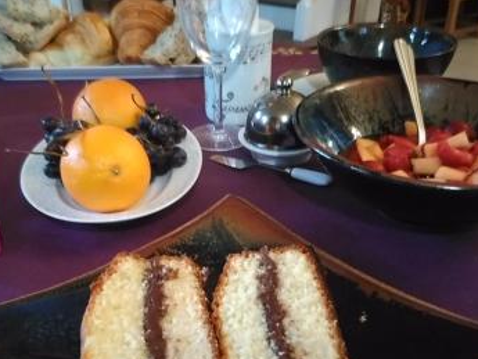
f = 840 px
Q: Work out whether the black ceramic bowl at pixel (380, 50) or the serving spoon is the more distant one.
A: the black ceramic bowl
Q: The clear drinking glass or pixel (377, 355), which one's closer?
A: pixel (377, 355)
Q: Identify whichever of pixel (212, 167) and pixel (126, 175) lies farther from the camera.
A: pixel (212, 167)
